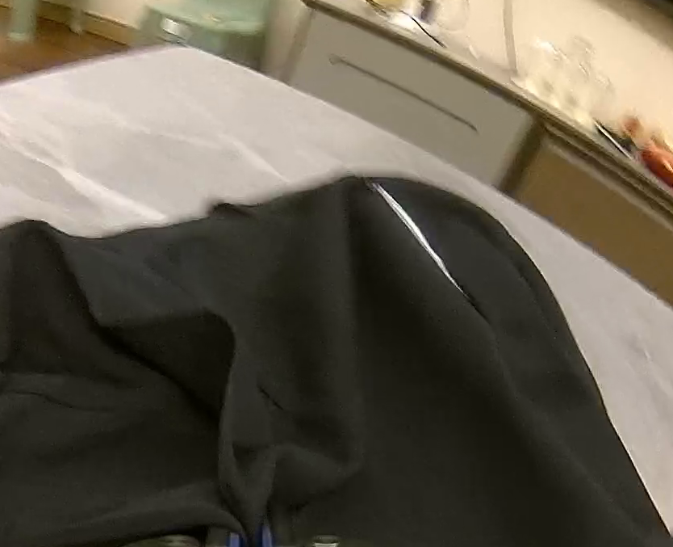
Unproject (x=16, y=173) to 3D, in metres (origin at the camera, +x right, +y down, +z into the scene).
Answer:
(-0.216, -0.077, 0.367)

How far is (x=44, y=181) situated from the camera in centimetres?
37.0

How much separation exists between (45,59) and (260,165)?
5.542 ft

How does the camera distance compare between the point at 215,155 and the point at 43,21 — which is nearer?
the point at 215,155

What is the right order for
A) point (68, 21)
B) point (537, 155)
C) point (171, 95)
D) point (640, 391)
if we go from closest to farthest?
1. point (640, 391)
2. point (171, 95)
3. point (537, 155)
4. point (68, 21)

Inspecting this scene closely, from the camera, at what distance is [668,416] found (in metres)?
0.43

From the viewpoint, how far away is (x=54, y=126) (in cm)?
43.7

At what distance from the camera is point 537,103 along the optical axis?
4.416 ft

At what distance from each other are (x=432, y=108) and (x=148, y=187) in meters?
1.16

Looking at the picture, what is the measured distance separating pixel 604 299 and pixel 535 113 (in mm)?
926

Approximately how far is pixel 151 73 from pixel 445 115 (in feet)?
3.20

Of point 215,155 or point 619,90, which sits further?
point 619,90

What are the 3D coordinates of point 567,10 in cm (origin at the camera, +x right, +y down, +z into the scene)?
(66.5, -75.8, 148.9)

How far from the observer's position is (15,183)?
0.36m

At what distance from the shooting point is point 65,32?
2.00 meters

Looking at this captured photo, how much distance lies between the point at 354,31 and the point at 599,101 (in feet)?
2.09

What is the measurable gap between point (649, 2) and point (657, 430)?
4.570 feet

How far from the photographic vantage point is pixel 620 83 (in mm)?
1511

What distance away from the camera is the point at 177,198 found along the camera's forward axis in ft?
1.33

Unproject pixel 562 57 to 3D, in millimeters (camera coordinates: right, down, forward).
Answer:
(585, -564, 1388)

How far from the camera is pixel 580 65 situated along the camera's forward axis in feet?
4.52

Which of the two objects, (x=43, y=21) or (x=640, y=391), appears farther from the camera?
(x=43, y=21)

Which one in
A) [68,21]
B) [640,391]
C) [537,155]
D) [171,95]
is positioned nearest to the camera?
[640,391]
